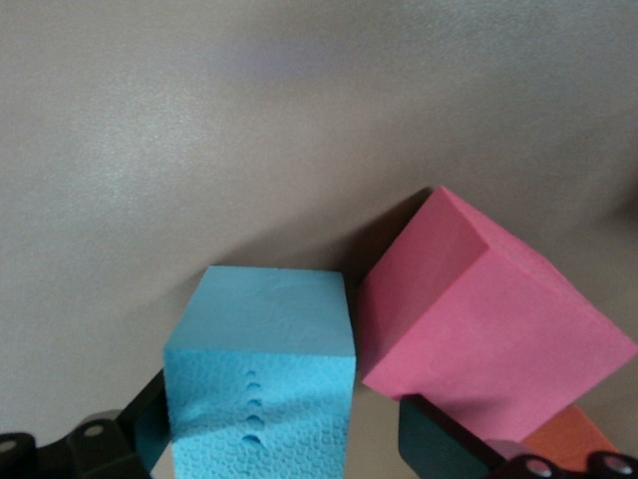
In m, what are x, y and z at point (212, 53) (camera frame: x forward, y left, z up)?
(0.140, 0.040, 0.069)

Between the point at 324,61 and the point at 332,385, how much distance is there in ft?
0.37

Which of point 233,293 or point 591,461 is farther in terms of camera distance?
point 233,293

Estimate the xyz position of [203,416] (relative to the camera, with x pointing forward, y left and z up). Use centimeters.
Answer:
(12.5, 3.8, -5.6)

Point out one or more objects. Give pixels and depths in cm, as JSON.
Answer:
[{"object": "blue block", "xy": [262, 370], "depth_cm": 11.9}]

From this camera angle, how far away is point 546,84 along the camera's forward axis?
0.15m

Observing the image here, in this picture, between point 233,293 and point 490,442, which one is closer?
point 490,442

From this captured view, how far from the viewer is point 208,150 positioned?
152mm

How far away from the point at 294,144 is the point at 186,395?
9.8cm

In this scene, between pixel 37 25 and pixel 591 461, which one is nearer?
pixel 591 461

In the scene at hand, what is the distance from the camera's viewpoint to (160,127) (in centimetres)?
14.8

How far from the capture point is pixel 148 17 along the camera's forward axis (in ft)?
0.44

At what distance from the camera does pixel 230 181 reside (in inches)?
6.17

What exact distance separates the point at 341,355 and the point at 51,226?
13.3 cm

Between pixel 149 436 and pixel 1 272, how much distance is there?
10.7 cm

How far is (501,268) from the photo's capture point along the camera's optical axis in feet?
0.36

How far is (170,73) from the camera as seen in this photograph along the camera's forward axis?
141 mm

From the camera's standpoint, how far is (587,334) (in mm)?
117
